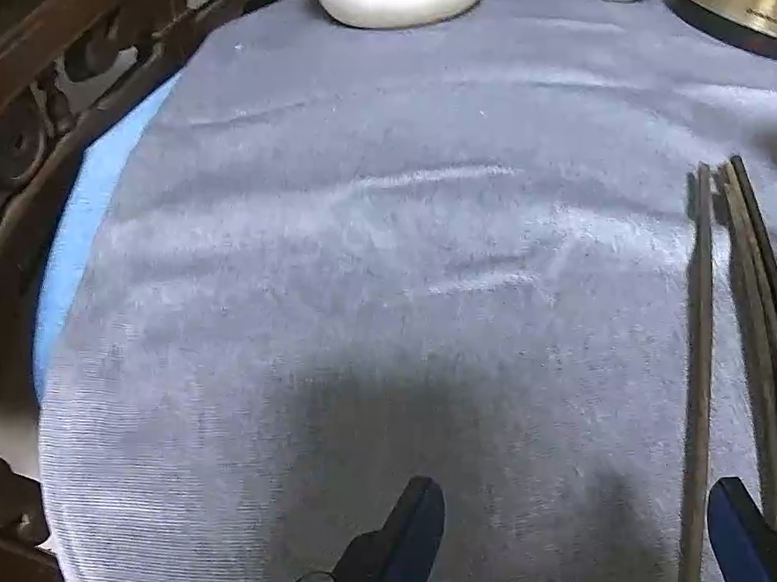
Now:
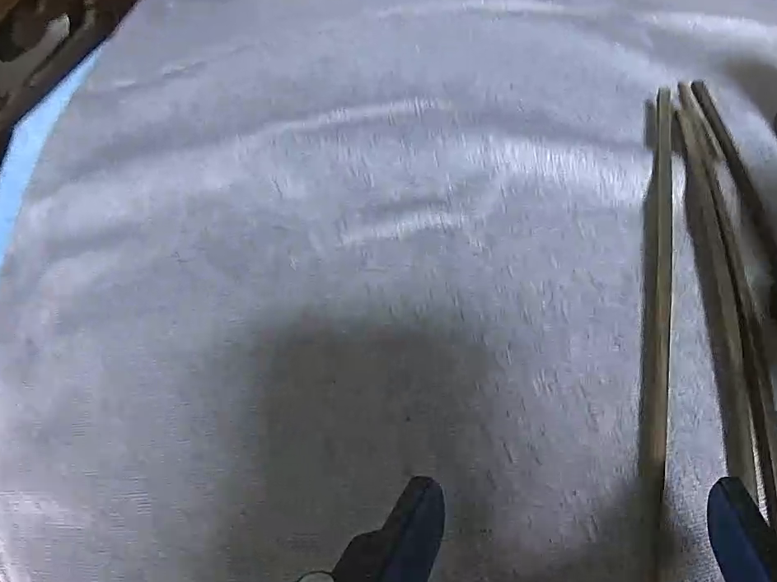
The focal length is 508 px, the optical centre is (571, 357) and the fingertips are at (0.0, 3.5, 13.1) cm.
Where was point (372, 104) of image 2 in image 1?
[448, 167]
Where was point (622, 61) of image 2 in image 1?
[666, 134]
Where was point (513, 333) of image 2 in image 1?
[580, 377]
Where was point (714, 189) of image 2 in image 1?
[749, 256]
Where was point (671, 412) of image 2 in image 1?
[711, 445]
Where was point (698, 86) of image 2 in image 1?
[735, 160]
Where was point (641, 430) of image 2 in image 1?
[686, 458]
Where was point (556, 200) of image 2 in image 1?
[614, 263]
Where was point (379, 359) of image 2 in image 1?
[466, 395]
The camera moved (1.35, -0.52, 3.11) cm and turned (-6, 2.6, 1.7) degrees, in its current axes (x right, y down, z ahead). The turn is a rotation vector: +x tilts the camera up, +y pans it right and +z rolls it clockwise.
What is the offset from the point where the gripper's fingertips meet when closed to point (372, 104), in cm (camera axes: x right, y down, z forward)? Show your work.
In image 1: (448, 167)
Lens distortion: too large to triangulate
Estimated depth ~ 20.0 cm
Right of the camera ~ -9.1 cm
Down from the camera ~ -11.6 cm
From the fingertips = (right, down, depth) - fingertips = (-9.1, -11.6, 20.0) - (0.0, 3.5, 13.1) = (-9.1, -15.1, 6.9) cm
Would the fingertips close on that exact spot? no
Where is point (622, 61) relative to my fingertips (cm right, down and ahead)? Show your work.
In image 1: (666, 134)
Lens distortion: too large to triangulate
Estimated depth ~ 25.2 cm
Right of the camera ~ 2.9 cm
Down from the camera ~ -16.8 cm
From the fingertips = (right, down, depth) - fingertips = (2.9, -16.8, 25.2) - (0.0, 3.5, 13.1) = (2.9, -20.3, 12.1) cm
Would the fingertips close on that exact spot? no
